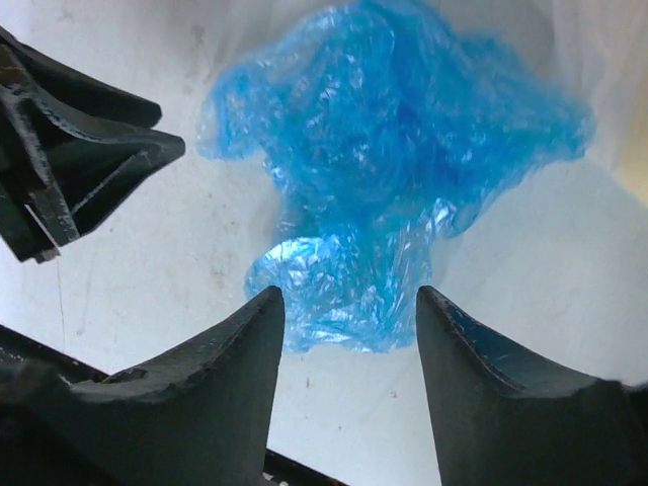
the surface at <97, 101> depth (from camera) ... 23.0 cm.
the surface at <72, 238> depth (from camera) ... 22.2 cm.
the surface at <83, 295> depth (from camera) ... 35.6 cm.
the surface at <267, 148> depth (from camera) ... 26.4 cm.
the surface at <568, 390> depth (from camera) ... 6.2 cm.
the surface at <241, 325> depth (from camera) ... 10.8 cm.
